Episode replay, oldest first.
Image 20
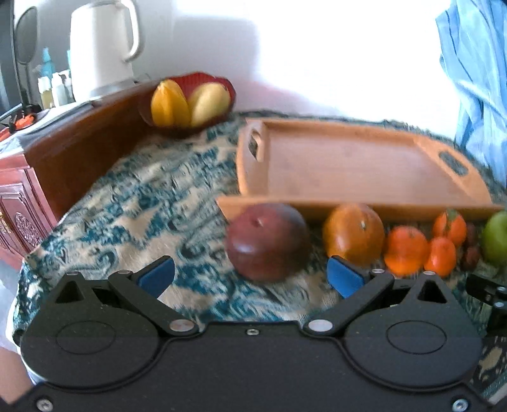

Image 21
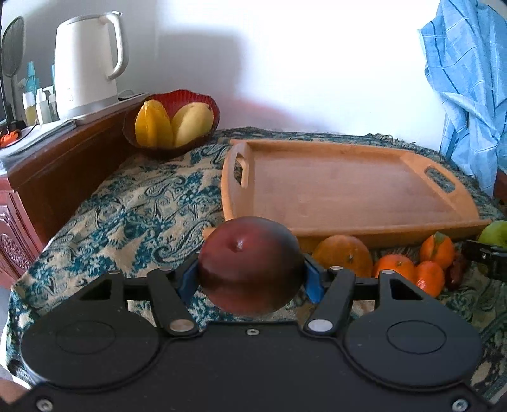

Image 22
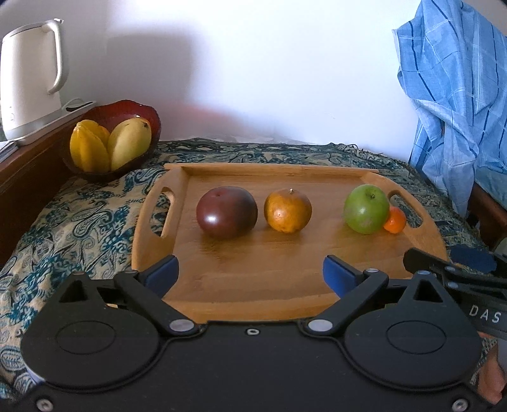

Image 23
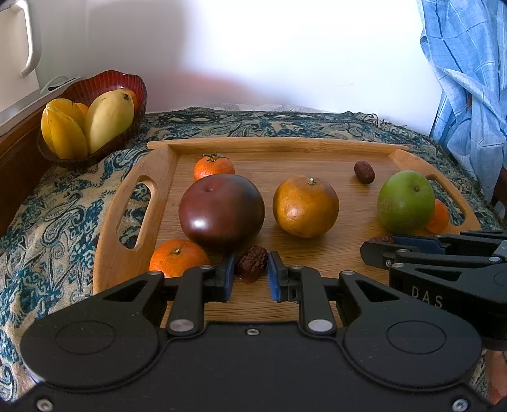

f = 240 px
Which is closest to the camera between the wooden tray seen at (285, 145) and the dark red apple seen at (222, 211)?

The dark red apple.

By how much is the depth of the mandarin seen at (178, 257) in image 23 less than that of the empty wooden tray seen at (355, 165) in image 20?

16.5 centimeters.

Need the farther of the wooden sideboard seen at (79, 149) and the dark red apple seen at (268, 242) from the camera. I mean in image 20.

The wooden sideboard.

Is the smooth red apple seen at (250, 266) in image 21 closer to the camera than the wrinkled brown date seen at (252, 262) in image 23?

Yes.

